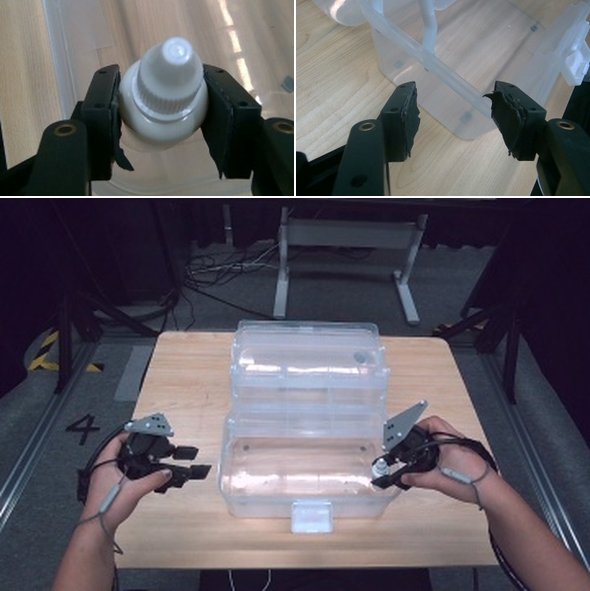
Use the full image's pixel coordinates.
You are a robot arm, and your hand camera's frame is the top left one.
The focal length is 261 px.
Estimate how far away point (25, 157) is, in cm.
20.5
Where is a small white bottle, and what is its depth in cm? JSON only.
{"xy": [165, 97], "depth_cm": 7.6}
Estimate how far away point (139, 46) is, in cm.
21.8
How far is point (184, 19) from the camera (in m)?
0.221
